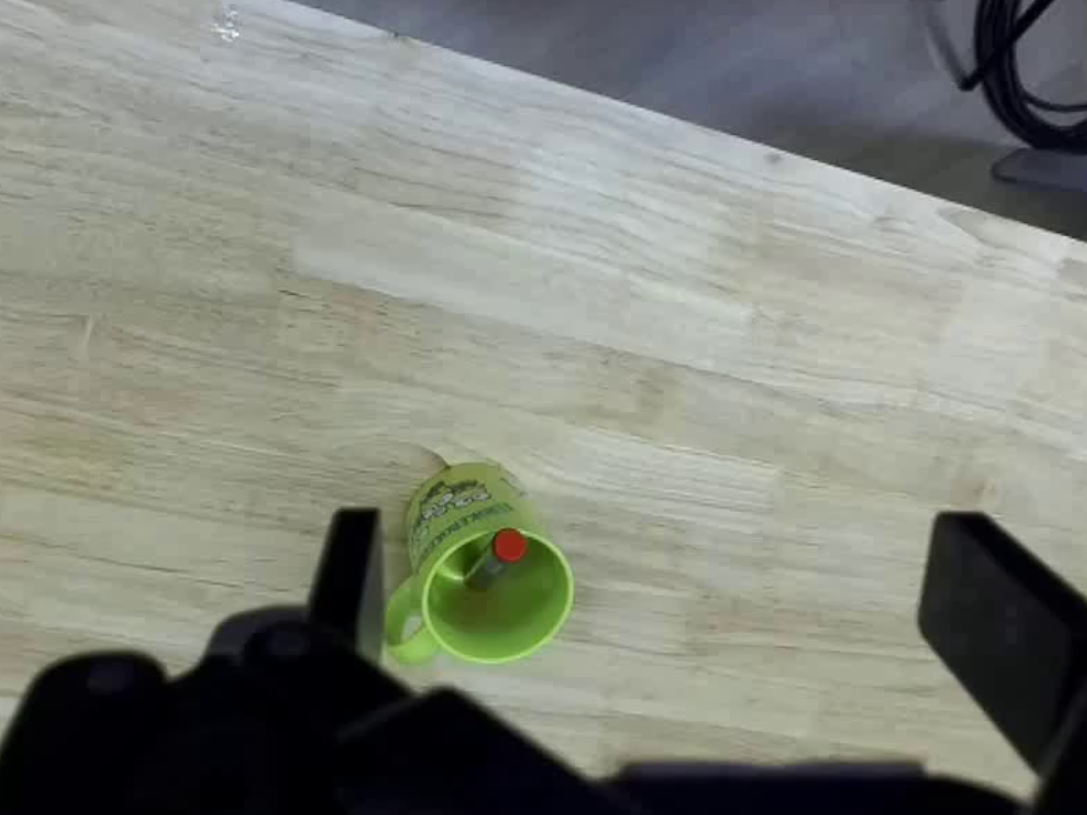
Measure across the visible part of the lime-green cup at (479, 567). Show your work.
Real size ≈ 12.0 cm
Edges: (479, 464), (479, 662)
Size in pixels = 662 − 464 = 198 px
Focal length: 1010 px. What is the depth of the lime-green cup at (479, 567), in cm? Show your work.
Depth = focal length × real size ÷ size in pixels = 1010 × 12.0 ÷ 198 = 61.2 cm
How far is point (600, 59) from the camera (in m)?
1.428
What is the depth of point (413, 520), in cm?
61.2
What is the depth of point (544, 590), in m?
0.587
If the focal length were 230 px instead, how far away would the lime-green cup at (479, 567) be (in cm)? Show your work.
Depth = focal length × real size ÷ size in pixels = 230 × 12.0 ÷ 198 = 13.9 cm
